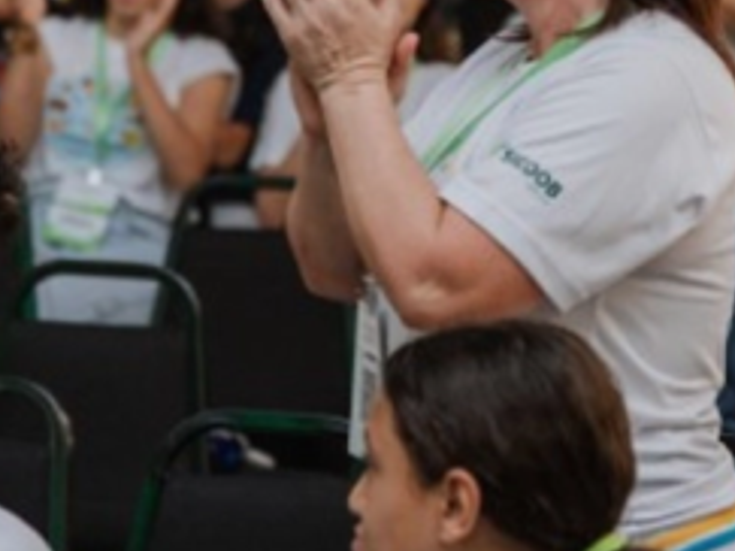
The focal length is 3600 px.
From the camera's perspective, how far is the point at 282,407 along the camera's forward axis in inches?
240

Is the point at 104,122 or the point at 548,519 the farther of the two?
the point at 104,122

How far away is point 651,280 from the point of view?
3302mm

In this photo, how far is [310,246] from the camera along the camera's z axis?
11.2ft

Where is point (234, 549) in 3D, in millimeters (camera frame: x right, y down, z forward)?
(-151, 311, 4114)

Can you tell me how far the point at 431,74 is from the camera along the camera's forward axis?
23.0 feet

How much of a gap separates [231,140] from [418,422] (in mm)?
4337

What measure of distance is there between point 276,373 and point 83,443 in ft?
1.98

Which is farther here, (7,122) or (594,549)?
(7,122)

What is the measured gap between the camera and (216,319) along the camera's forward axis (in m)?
6.25

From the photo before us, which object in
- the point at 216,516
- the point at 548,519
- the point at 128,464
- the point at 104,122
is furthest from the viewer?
the point at 104,122

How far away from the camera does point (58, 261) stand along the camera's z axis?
19.1 ft

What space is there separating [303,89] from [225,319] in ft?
9.72

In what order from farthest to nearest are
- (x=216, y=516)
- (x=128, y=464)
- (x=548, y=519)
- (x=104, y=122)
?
(x=104, y=122) > (x=128, y=464) > (x=216, y=516) > (x=548, y=519)

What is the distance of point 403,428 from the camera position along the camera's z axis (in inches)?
124

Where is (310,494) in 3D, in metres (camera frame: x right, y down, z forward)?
(-0.07, 0.25, 4.12)

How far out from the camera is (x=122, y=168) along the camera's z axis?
710 cm

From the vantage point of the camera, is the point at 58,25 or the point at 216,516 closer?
the point at 216,516

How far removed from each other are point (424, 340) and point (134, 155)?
156 inches

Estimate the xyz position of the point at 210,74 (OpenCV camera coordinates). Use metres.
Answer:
(-0.31, -0.40, 7.23)

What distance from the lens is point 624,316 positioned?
330 centimetres

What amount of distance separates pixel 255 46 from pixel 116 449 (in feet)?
7.02

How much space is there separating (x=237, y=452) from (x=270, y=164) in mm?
1647
